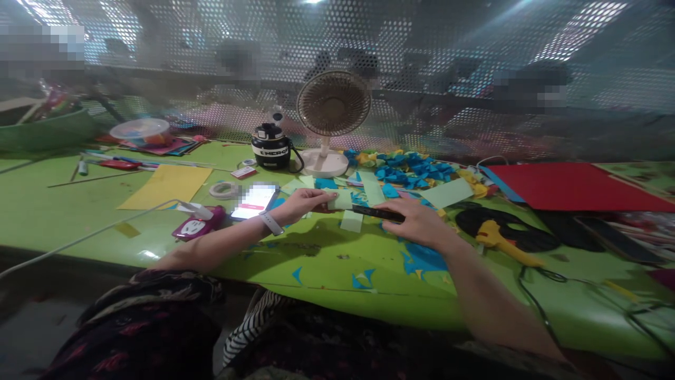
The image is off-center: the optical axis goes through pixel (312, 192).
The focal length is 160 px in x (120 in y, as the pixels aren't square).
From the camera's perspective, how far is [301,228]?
0.38m

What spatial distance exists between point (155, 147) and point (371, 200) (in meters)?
0.81

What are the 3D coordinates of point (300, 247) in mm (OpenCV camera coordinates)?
(-24, 153, 342)

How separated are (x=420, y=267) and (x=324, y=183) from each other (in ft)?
1.12

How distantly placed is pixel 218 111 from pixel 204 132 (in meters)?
0.29

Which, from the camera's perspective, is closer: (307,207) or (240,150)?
(307,207)

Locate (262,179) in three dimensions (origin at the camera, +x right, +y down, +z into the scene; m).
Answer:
(-0.159, -0.055, 0.526)

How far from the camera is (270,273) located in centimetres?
29.7

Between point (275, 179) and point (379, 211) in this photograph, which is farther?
point (275, 179)

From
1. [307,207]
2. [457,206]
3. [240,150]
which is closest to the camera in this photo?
[307,207]

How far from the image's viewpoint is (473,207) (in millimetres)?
455

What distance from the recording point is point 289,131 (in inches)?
29.23

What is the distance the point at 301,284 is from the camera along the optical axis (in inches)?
11.24

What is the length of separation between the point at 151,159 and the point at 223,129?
0.953 feet

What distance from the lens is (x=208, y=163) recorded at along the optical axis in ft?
1.84

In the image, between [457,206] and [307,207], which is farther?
[457,206]

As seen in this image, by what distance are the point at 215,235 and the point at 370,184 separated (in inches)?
17.45

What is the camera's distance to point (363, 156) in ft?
2.01

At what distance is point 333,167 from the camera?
53.9cm

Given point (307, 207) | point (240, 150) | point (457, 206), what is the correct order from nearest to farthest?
point (307, 207) → point (457, 206) → point (240, 150)

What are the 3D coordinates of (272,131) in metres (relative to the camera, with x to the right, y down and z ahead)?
(-0.109, -0.222, 0.456)

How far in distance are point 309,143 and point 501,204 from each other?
68.7 centimetres

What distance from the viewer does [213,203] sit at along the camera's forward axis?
1.392 feet
